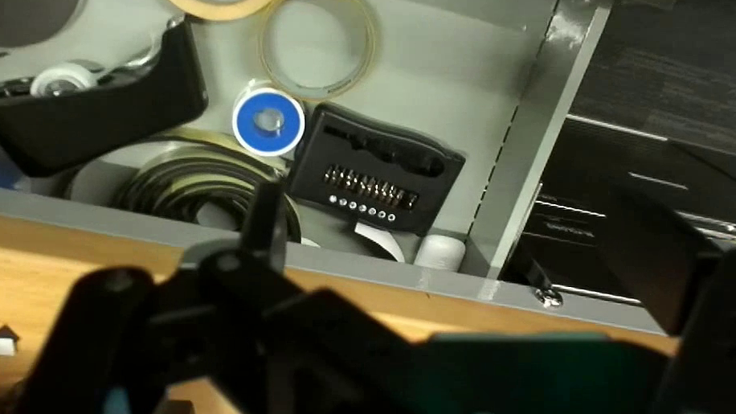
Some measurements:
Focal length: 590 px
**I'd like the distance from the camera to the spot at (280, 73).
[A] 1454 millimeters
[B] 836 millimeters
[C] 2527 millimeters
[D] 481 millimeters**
[D]

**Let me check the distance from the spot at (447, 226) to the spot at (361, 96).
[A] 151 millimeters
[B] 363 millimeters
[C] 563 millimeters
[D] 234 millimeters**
[A]

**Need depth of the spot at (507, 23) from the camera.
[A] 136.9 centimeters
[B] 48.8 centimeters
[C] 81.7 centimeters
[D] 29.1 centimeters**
[B]

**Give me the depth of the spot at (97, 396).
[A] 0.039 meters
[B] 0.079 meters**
[B]

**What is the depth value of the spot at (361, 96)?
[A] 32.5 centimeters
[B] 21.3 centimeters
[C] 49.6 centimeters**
[C]

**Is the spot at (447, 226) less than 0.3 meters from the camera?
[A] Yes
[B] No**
[B]

